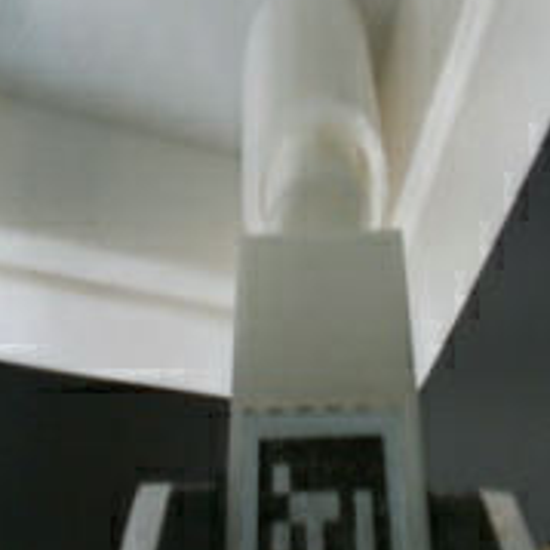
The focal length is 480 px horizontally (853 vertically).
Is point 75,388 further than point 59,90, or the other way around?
point 75,388

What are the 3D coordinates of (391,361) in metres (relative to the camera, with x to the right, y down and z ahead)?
(0.018, 0.007, 0.074)

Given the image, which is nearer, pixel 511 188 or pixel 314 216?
pixel 314 216

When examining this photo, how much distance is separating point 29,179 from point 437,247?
0.329 ft

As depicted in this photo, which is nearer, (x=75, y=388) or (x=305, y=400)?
(x=305, y=400)

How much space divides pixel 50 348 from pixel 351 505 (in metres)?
0.094

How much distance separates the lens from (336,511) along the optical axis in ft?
0.227

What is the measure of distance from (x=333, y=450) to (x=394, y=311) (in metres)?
0.016

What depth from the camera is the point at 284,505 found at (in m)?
0.070

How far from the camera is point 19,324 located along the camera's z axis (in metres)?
0.126

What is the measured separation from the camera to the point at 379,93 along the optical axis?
0.126m

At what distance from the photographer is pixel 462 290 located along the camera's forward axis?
0.127 metres

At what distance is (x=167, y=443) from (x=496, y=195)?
5.83 inches

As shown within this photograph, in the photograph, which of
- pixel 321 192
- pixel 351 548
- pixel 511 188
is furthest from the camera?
pixel 511 188

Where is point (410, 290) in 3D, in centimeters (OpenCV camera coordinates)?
(3.6, 0.2, 12.7)

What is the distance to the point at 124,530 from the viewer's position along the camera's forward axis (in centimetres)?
24.5

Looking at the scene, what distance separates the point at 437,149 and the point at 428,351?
0.150 feet

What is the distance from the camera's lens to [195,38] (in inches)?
4.73

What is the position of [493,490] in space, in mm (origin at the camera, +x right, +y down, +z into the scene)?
(109, 60, 241)

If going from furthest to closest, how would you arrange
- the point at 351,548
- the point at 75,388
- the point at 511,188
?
the point at 75,388 > the point at 511,188 > the point at 351,548

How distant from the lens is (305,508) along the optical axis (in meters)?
0.069

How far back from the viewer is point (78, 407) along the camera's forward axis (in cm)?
19.5
